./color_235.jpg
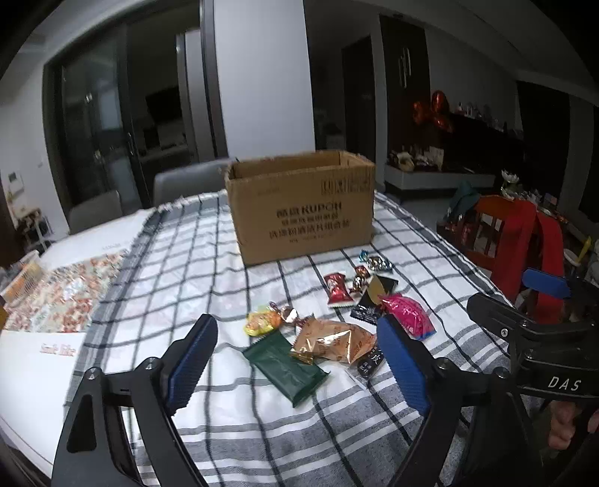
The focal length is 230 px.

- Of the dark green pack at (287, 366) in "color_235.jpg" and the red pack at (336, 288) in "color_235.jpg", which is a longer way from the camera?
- The red pack.
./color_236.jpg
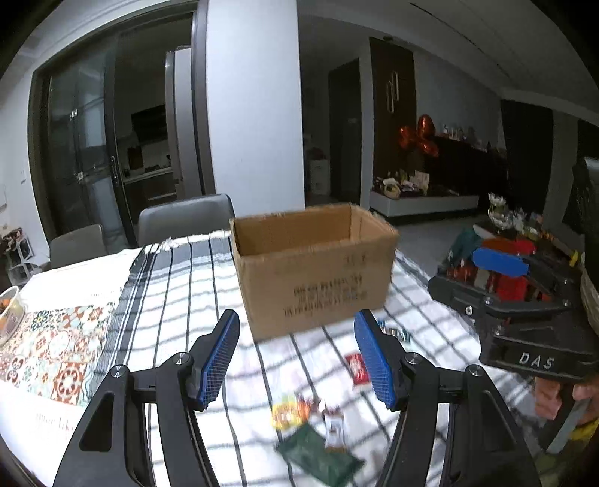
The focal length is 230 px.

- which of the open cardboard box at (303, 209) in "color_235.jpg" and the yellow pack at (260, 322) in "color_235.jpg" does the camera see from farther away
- The open cardboard box.
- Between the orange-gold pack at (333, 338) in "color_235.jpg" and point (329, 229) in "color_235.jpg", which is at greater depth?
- Point (329, 229) in "color_235.jpg".
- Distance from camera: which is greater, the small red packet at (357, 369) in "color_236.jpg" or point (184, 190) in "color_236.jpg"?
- Point (184, 190) in "color_236.jpg".
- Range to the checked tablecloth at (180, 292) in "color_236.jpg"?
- 18 inches.
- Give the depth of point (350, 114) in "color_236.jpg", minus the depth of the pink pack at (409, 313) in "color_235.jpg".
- 92 inches.
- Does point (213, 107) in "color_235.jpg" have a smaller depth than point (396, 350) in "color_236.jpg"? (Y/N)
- N.
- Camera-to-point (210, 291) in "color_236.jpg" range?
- 18 inches.
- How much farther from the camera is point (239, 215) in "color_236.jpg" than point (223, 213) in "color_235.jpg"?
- 35 inches.
